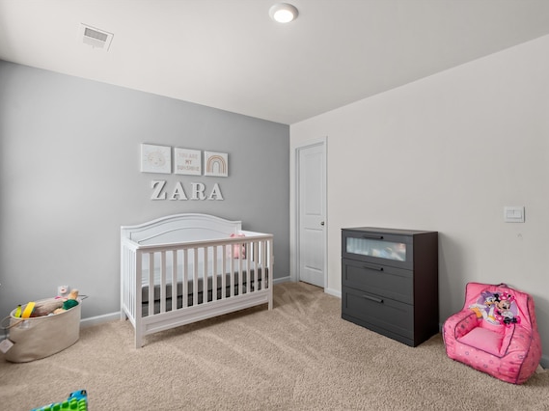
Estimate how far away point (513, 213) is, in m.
2.15
